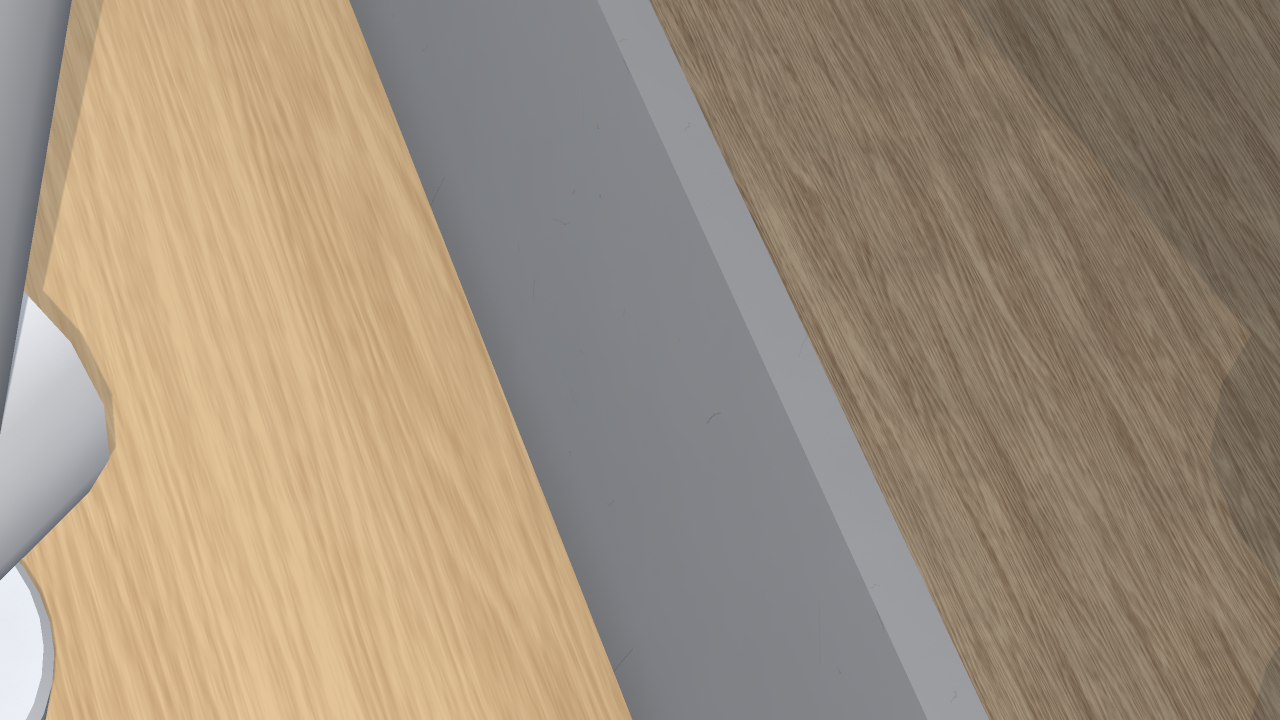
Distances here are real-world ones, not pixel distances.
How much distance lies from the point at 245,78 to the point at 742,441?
0.371 meters

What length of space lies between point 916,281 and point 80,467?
4.315ft

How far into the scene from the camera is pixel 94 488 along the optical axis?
105.8cm

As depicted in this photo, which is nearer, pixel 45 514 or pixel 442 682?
pixel 45 514

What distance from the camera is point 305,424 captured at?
1.103 metres

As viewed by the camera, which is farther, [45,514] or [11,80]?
[45,514]

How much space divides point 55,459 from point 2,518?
27mm

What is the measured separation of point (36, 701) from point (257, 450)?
16.6cm

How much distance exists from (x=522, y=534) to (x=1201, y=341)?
119.3cm

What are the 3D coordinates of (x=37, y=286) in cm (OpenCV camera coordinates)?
(-24.0, -2.9, 111.1)

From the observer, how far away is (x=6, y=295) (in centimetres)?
77.9

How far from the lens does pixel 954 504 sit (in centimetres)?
201.3

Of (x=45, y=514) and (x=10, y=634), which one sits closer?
(x=45, y=514)

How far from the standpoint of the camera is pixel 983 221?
220.3 cm

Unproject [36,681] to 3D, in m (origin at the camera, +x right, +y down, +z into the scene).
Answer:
(-0.208, 0.111, 0.960)

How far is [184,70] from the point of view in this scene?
120.4 centimetres

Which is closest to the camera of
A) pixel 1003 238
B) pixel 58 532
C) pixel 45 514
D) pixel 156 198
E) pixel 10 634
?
pixel 45 514

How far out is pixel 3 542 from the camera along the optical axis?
86.6cm

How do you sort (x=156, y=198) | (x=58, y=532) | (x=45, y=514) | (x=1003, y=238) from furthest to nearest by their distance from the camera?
(x=1003, y=238) > (x=156, y=198) > (x=58, y=532) > (x=45, y=514)

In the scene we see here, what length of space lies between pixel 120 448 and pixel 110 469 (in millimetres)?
11

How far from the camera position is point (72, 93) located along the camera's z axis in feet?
3.869

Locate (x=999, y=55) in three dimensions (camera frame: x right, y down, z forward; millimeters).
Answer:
(301, -255, 2332)

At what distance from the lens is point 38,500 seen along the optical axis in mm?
875
